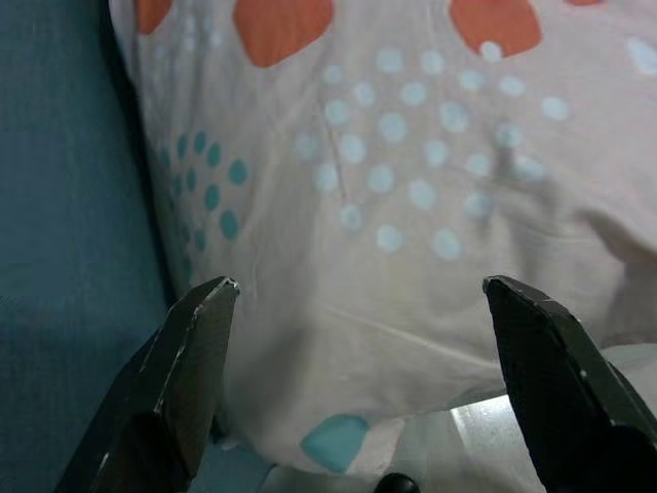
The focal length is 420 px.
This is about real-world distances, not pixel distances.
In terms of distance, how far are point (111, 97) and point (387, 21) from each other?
0.198 meters

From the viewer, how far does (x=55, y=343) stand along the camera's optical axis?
0.559 ft

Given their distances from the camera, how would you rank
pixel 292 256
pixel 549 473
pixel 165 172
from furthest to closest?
pixel 165 172 > pixel 292 256 > pixel 549 473

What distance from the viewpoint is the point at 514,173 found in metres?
0.176

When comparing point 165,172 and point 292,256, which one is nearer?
point 292,256

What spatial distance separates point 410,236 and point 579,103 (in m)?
0.100

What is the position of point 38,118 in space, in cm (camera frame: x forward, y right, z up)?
(20.1, -14.1, 6.1)

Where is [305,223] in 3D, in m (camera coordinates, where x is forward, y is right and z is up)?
(0.176, -0.011, 0.009)

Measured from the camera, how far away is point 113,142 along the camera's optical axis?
0.269 meters

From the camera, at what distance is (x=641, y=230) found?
0.575ft

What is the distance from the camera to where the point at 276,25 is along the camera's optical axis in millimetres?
210

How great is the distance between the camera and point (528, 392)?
88mm

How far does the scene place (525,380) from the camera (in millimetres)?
90

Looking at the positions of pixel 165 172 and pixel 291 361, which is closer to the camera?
pixel 291 361

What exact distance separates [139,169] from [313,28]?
0.161m

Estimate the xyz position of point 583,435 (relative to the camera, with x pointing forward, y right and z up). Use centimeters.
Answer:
(7.0, 4.3, -3.2)

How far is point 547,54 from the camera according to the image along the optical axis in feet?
0.626

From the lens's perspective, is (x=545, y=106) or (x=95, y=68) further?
(x=95, y=68)

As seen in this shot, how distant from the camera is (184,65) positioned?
0.223m

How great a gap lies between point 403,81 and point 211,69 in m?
0.098

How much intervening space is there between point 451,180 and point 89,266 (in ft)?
0.574

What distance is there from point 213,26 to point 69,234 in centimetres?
12.8

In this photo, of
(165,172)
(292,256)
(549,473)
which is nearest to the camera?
(549,473)
